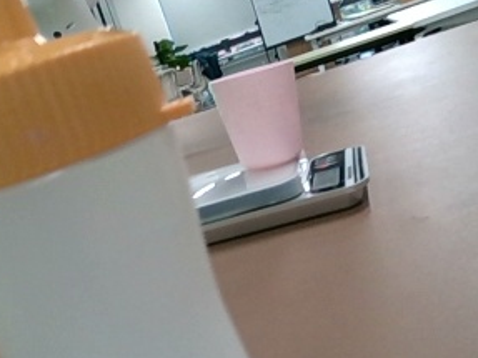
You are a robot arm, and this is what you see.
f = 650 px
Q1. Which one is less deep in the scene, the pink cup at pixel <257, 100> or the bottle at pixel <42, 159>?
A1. The bottle.

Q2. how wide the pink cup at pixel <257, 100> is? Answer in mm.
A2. 64 millimetres.

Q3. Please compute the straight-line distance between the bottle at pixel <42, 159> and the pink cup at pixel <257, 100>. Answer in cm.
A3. 44.8 centimetres.

